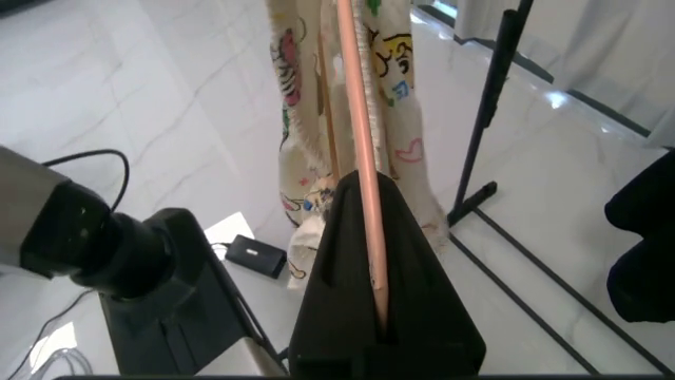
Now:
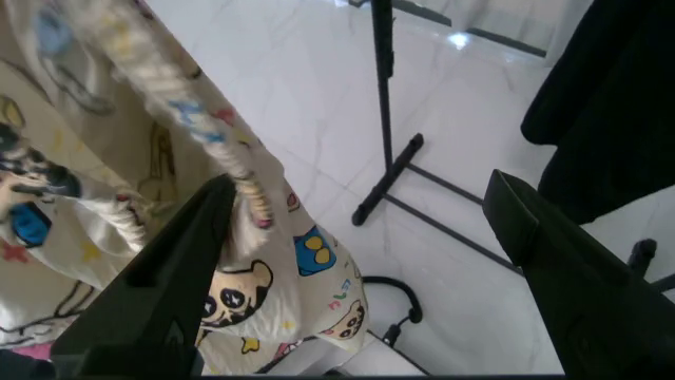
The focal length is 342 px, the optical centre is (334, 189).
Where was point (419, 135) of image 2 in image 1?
[493, 183]
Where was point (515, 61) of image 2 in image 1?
[611, 133]
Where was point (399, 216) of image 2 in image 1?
[454, 256]
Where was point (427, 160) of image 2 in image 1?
[495, 210]
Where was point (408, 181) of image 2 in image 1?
[472, 224]
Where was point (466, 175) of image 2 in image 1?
[533, 237]
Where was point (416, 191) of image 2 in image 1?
[476, 236]
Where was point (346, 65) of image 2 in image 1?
[437, 98]
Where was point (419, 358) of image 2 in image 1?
out of view
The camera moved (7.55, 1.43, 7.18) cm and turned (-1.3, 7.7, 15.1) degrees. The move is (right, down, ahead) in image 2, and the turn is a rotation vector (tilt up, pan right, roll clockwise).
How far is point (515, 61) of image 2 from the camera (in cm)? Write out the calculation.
Same point in image 1: (611, 133)
Lens distortion: too large to triangulate
Depth by eye: about 133.8 cm
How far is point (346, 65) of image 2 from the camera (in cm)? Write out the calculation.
Same point in image 1: (437, 98)
Lens distortion: small
Corrected for the turn = (437, 98) rotated by (1.3, -7.7, -15.1) degrees = (362, 75)
Shift in x = 362 - 346 = 16 px
Pixels from centre = 362 - 334 = 28 px
Depth = (focal length * move right - pixels from centre * move ahead) / shift = (342 * 7.55 - 28 * 7.18) / 16 = (2582.1 - 201.04) / 16 = 2381.06 / 16 = 148.8 cm
